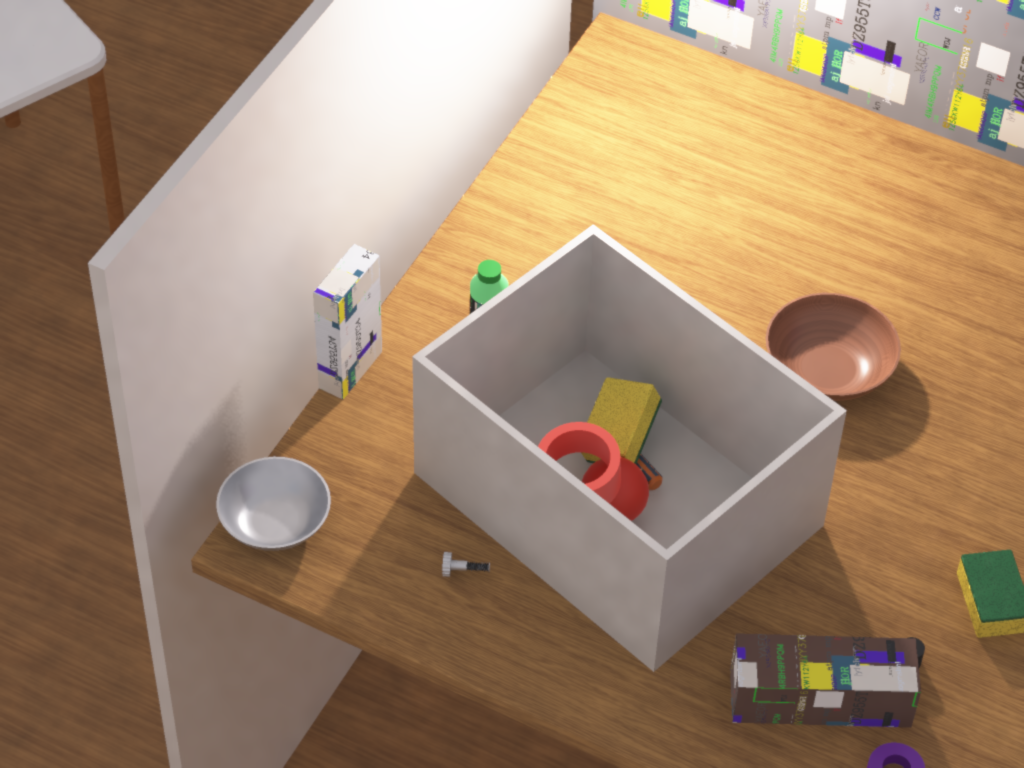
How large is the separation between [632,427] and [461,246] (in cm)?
42.0

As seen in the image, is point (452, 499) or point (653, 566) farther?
point (452, 499)

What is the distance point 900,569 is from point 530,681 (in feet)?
1.542

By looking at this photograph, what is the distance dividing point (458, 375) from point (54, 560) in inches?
49.40

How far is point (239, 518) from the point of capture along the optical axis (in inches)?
117.33

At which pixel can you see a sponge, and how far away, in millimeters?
(992,592), 2900 millimeters

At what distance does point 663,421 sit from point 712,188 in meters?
0.414

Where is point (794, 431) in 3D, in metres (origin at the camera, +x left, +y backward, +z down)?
(-0.331, -2.917, 0.056)

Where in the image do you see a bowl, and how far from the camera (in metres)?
(835, 343), 3.181 metres

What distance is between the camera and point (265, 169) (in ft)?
9.382

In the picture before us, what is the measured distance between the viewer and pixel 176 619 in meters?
3.133

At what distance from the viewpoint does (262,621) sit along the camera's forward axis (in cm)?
342.3

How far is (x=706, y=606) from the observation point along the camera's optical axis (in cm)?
286.8

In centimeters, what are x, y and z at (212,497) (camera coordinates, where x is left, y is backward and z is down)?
(37.1, -308.9, 14.1)

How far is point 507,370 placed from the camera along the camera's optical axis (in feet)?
9.983

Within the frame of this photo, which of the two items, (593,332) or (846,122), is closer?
(593,332)

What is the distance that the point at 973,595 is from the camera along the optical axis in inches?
114.14

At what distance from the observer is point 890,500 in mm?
3029

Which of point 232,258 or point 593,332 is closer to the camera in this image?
point 232,258
